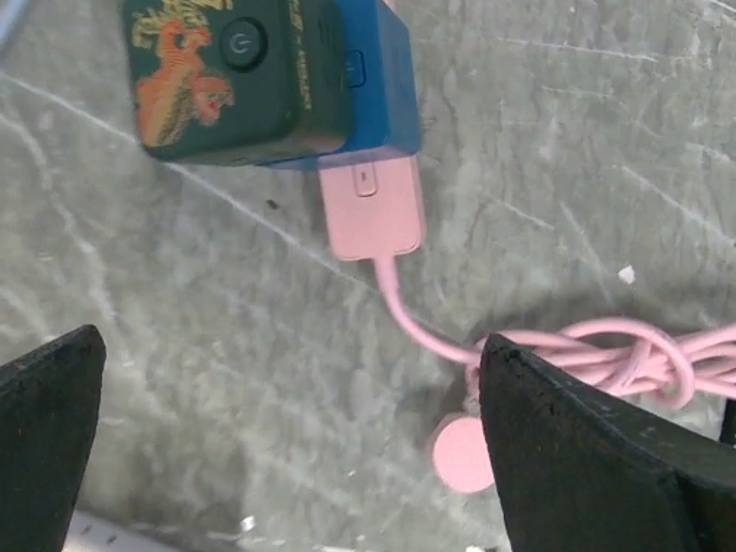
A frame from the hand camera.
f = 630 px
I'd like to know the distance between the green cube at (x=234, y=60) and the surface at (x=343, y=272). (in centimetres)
16.5
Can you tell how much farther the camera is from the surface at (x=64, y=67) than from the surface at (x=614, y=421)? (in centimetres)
20.3
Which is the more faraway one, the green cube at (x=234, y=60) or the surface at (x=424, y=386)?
surface at (x=424, y=386)
